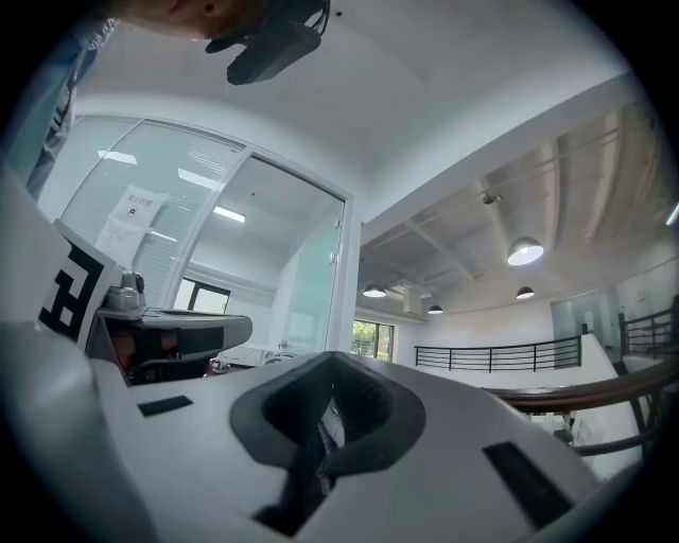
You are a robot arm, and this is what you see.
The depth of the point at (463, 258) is 364 cm.
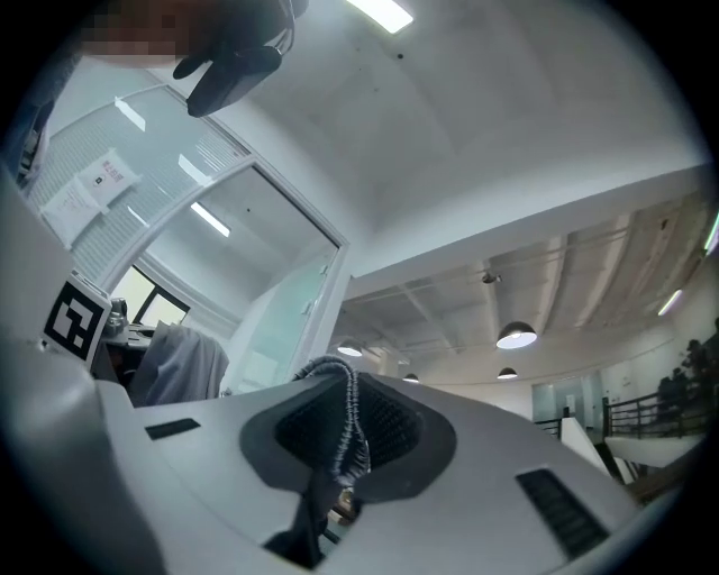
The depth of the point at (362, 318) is 412 cm.
